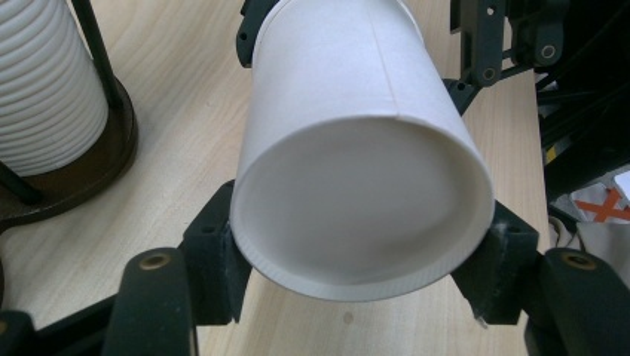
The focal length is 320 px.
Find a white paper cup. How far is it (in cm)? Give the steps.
Position in the image: (364, 200)
Edge pixels: (242, 150), (476, 150)
Size in the image = 476 − 242 = 234 px
Actual size ≈ 4.8 cm
Depth = focal length × actual size / size in the image = 320 × 4.8 / 234 = 6.6 cm
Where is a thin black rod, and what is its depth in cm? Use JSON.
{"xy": [98, 63], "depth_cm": 15.5}
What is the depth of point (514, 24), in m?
0.13
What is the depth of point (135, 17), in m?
0.23
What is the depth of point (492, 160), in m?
0.28
